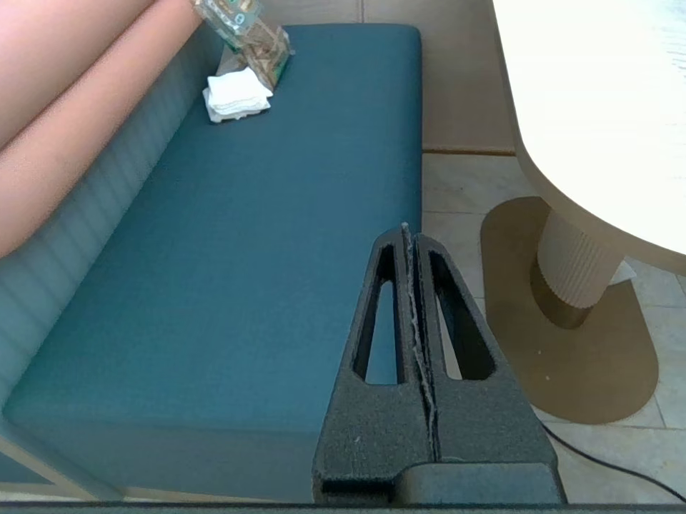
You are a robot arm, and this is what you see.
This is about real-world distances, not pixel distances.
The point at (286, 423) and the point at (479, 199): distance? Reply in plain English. About 1099 mm.
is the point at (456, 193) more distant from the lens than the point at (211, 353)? Yes
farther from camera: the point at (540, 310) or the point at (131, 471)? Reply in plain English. That would be the point at (540, 310).
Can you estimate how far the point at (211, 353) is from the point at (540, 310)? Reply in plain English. Just about 846 mm.
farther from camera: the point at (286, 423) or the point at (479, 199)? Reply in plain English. The point at (479, 199), by depth.
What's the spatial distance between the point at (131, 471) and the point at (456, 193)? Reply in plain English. Around 1158 mm, point to point.
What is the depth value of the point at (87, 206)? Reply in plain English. Estimated at 707 mm.
